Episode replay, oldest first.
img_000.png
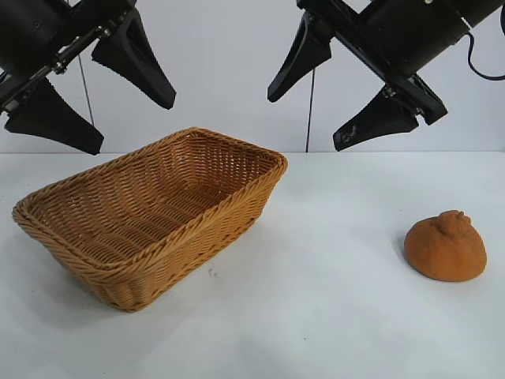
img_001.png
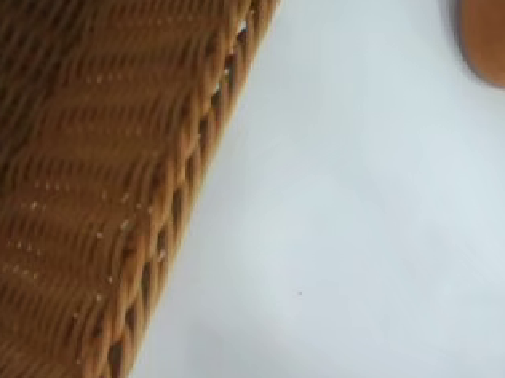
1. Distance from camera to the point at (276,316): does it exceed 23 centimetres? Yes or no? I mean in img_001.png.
Yes
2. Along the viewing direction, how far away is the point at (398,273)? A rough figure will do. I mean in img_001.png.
44 centimetres
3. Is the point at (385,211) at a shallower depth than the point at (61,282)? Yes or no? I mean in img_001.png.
No
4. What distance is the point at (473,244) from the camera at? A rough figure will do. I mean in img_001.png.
47 centimetres
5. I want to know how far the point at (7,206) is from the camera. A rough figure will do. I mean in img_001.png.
30 centimetres
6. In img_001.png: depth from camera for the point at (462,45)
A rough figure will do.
47 centimetres
